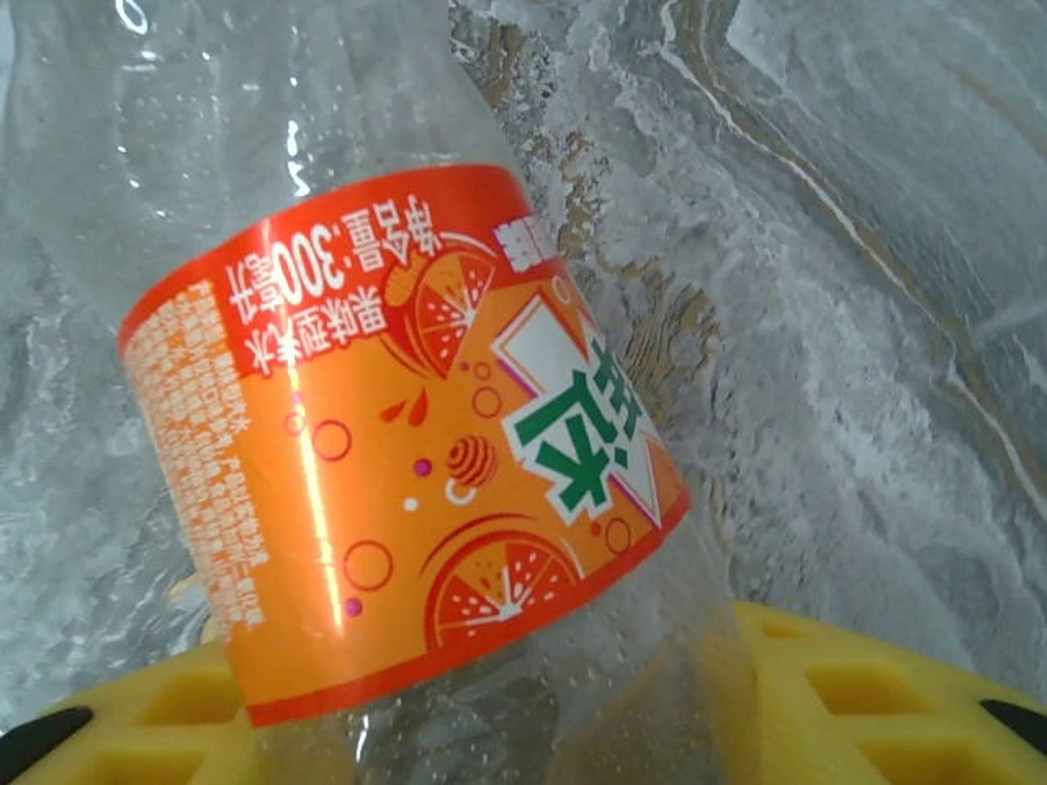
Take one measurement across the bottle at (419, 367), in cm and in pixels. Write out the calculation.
Actual size ≈ 4.7 cm
Edges: (169, 480), (579, 296)
Size in the image = √((579 − 169)² + (480 − 296)²) = 449 px
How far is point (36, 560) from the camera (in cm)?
10.5
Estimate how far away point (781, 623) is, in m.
0.080
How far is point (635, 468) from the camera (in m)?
0.067
